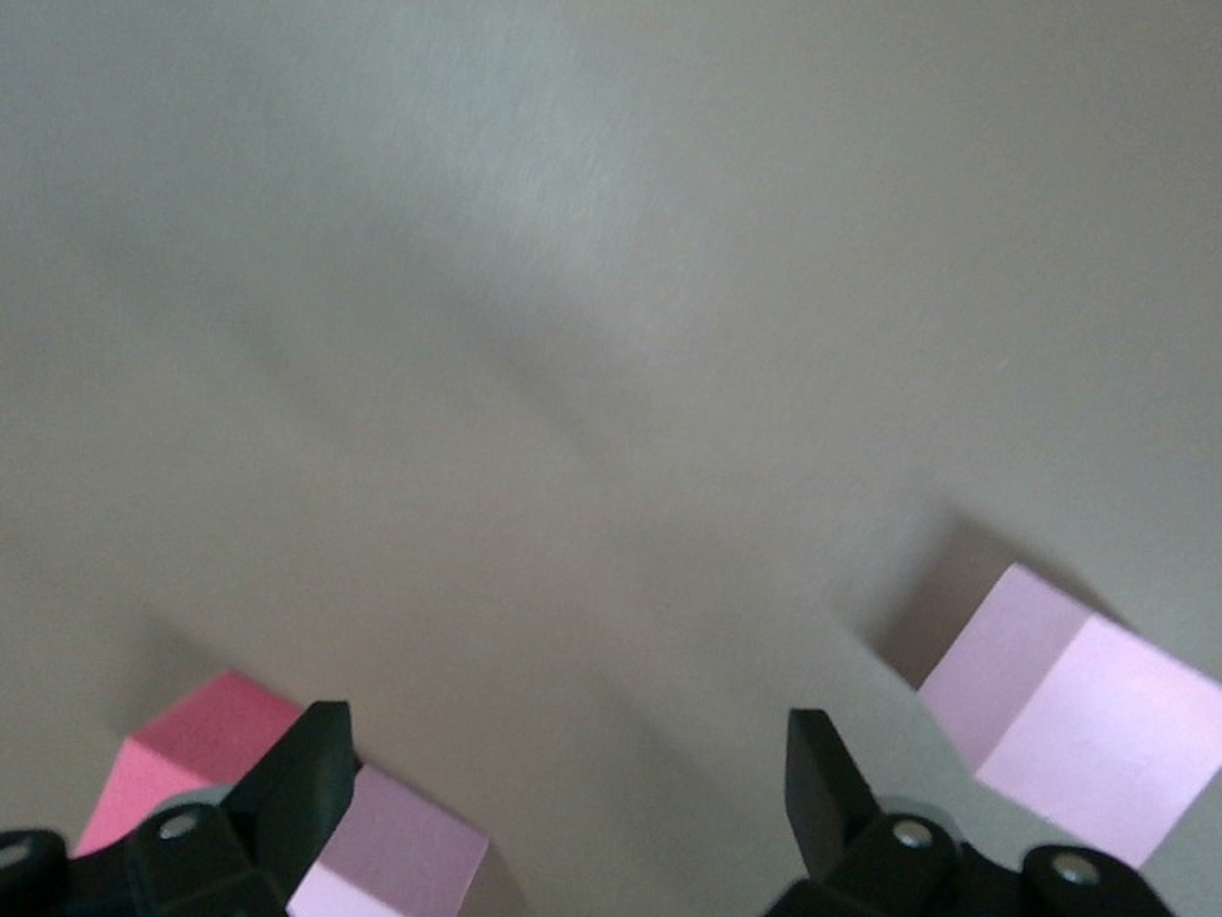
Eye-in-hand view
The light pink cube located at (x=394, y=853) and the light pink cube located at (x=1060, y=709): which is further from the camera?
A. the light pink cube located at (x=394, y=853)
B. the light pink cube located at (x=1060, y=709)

A

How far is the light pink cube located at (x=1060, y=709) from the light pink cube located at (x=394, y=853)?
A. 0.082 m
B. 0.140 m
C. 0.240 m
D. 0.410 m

C

